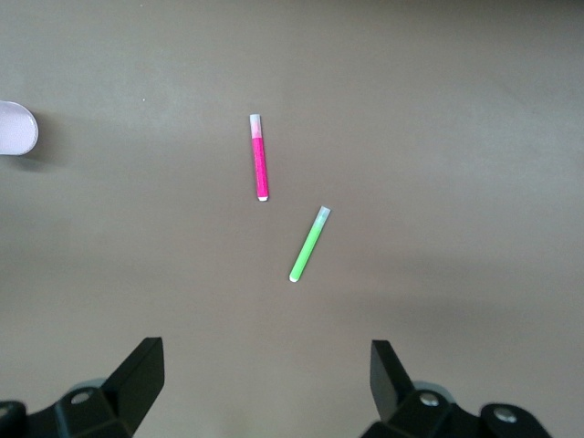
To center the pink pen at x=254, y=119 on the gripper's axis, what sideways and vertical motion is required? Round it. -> Move the gripper 2 in to the left and 7 in up.
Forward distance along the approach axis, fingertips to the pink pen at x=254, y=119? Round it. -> Looks like 16 in.
